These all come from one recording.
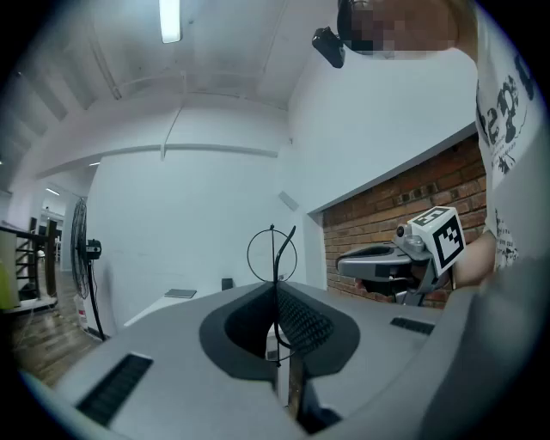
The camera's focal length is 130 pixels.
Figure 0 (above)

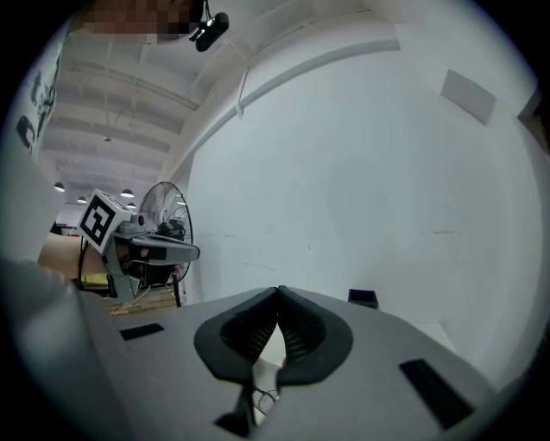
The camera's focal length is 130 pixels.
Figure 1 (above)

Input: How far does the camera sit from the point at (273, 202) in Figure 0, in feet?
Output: I'd estimate 4.5 feet.
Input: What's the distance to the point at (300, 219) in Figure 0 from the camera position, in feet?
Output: Looks like 4.2 feet.
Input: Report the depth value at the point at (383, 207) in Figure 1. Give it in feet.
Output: It's about 1.2 feet away.
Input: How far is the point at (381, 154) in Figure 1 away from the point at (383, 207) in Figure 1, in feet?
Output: It comes to 0.7 feet.
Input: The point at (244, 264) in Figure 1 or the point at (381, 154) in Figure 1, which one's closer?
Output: The point at (381, 154) in Figure 1 is nearer.
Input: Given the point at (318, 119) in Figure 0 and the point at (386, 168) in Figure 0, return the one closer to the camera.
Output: That would be the point at (386, 168) in Figure 0.
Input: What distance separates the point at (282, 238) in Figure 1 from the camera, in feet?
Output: Looks like 2.0 feet.
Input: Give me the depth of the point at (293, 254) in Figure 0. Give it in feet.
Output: It's 4.3 feet away.
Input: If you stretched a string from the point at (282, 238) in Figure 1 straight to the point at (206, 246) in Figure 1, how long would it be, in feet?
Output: ~2.7 feet
